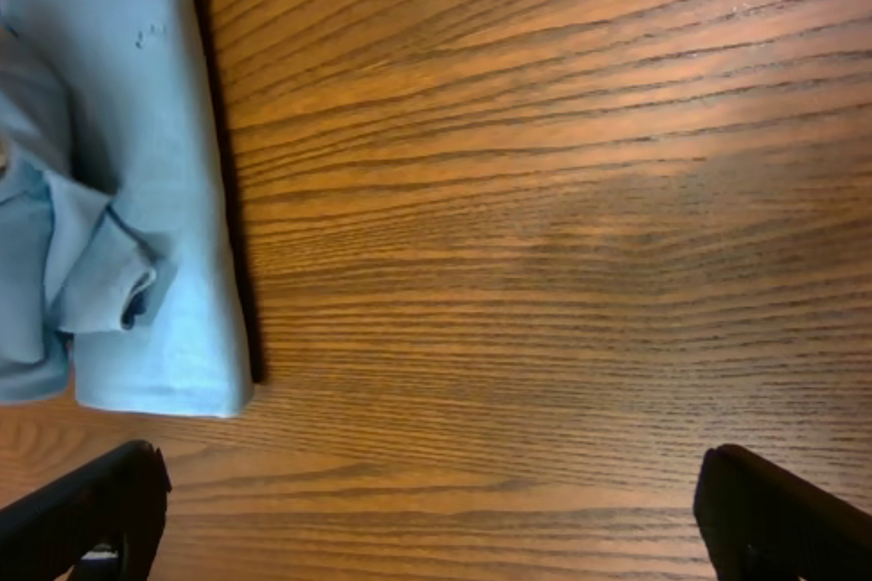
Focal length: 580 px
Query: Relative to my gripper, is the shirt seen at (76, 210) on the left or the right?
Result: Left
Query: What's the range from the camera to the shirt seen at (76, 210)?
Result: 23.9 cm
